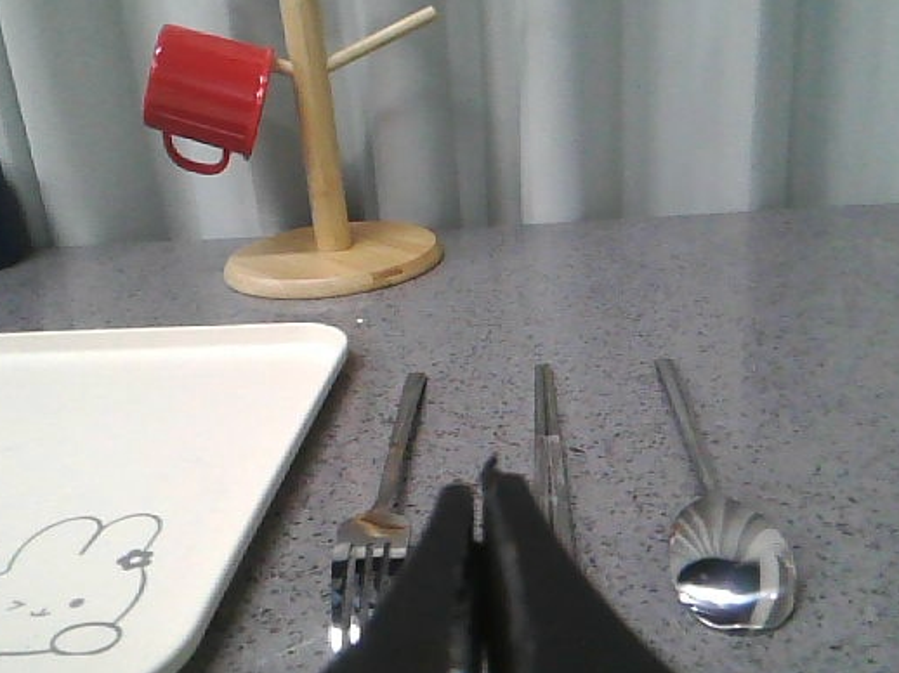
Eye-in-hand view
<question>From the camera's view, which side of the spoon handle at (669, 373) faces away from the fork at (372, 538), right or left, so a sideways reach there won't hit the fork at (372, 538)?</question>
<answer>Right.</answer>
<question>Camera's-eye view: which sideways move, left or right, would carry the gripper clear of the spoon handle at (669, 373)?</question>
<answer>Left.</answer>
